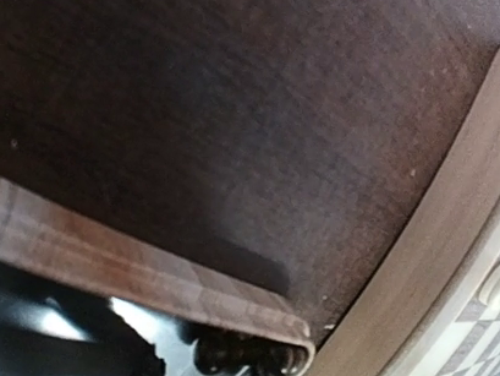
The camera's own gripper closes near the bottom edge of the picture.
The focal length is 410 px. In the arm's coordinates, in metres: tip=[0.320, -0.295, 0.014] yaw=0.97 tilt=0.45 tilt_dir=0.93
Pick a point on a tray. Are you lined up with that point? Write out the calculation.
Tray: at (45, 233)
Going straight down, the gripper lands at: (208, 373)
Gap right in the image: about -0.028 m
Gap up in the image: about 0.052 m
Image right, in the arm's axes = (cos(yaw), sin(yaw)) = (cos(0.97), sin(0.97)) = (0.565, 0.825)
Image up, in the arm's axes = (-sin(yaw), cos(yaw)) = (-0.825, 0.565)
Move = gap right * image right + gap up * image up = -0.028 * (0.565, 0.825) + 0.052 * (-0.825, 0.565) = (-0.059, 0.006) m
Target = tip + move = (0.320, -0.295) + (-0.059, 0.006) = (0.261, -0.289) m
Length of the move = sqrt((-0.059)^2 + 0.006^2) = 0.059 m
Lined up (within 0.02 m)? 0.059 >= 0.02, so no
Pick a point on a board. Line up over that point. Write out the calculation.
Board: at (450, 233)
Going straight down, the gripper lands at: (208, 373)
Gap right in the image: about 0.072 m
Gap up in the image: about 0.025 m
Image right, in the arm's axes = (cos(yaw), sin(yaw)) = (cos(0.97), sin(0.97)) = (0.565, 0.825)
Image up, in the arm's axes = (-sin(yaw), cos(yaw)) = (-0.825, 0.565)
Move = gap right * image right + gap up * image up = 0.072 * (0.565, 0.825) + 0.025 * (-0.825, 0.565) = (0.020, 0.074) m
Target = tip + move = (0.320, -0.295) + (0.020, 0.074) = (0.340, -0.221) m
Length of the move = sqrt(0.020^2 + 0.074^2) = 0.077 m
Already lined up (within 0.02 m)? 0.077 >= 0.02, so no
